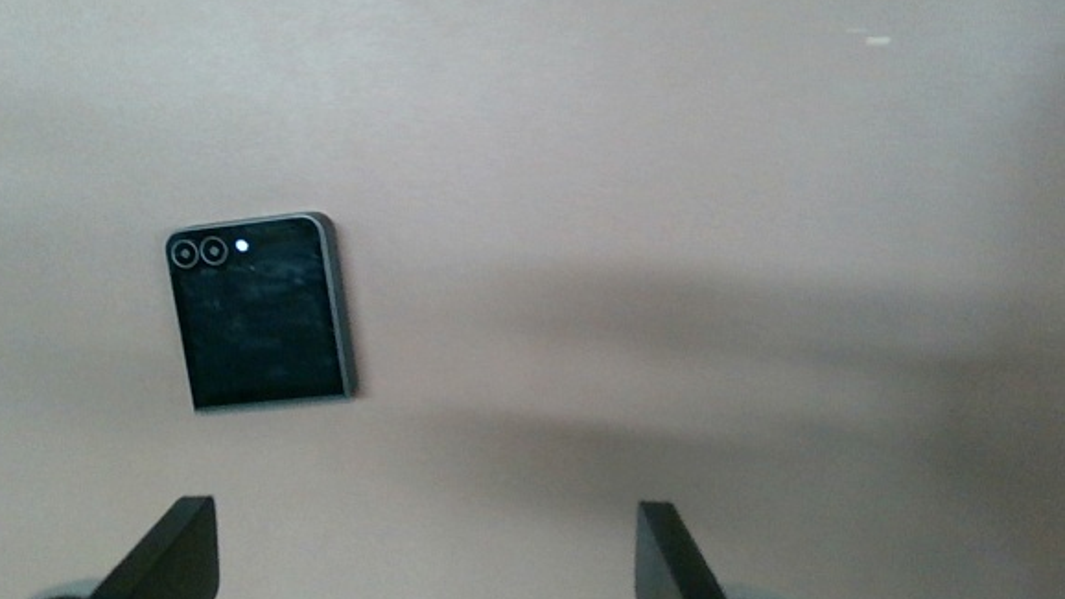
Input: Teleop here, how wide is the phone so I can set the jaws?
(A) 4.2 centimeters
(B) 2.4 centimeters
(C) 13.7 centimeters
(D) 7.6 centimeters
Output: (D)
Input: How far away from the viewer does the phone sit?
(A) 9.7 centimeters
(B) 31.3 centimeters
(C) 17.4 centimeters
(D) 5.4 centimeters
Output: (B)
